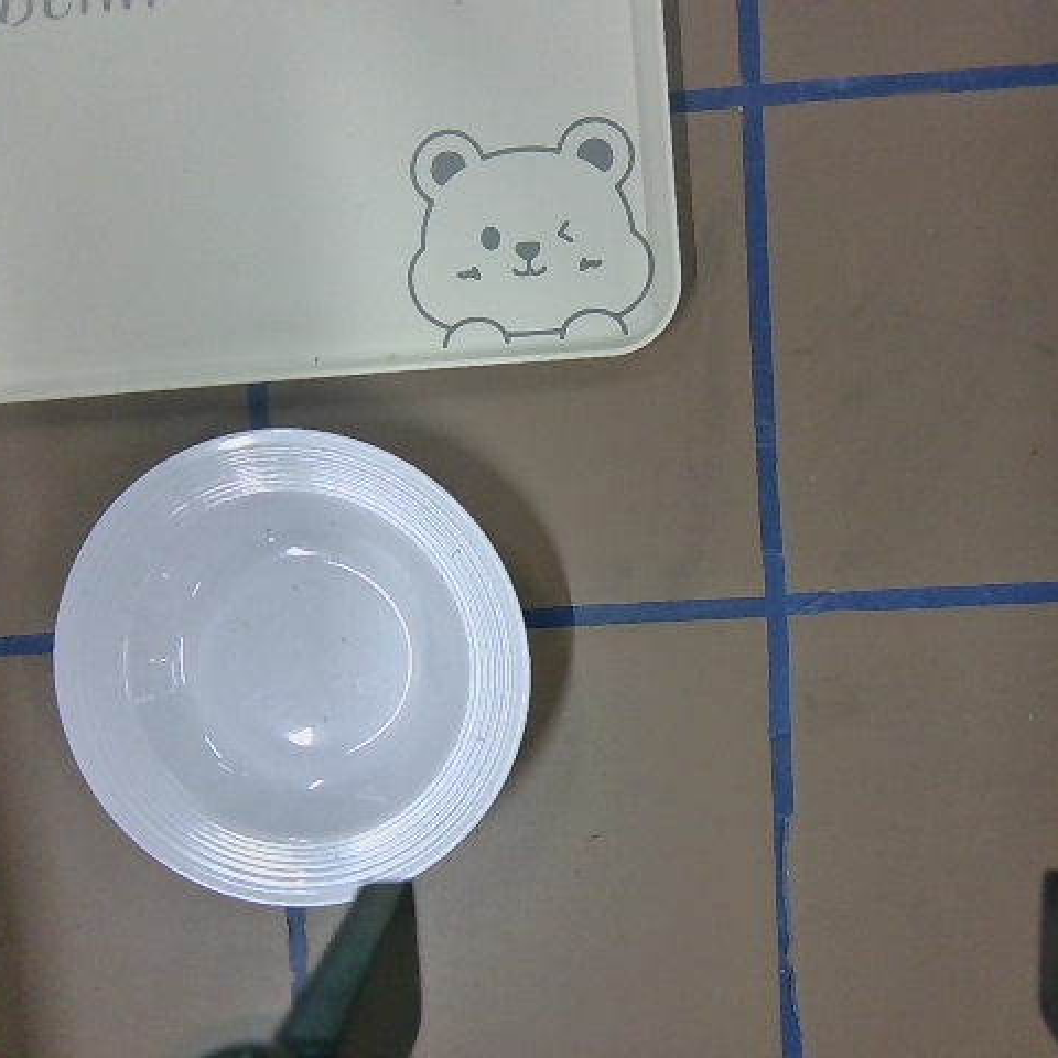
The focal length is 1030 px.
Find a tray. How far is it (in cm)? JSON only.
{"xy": [197, 192], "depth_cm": 49.2}
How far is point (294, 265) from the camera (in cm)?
49.2
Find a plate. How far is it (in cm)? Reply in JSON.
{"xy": [292, 649], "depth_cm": 50.2}
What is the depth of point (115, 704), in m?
0.485
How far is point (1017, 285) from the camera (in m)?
0.479
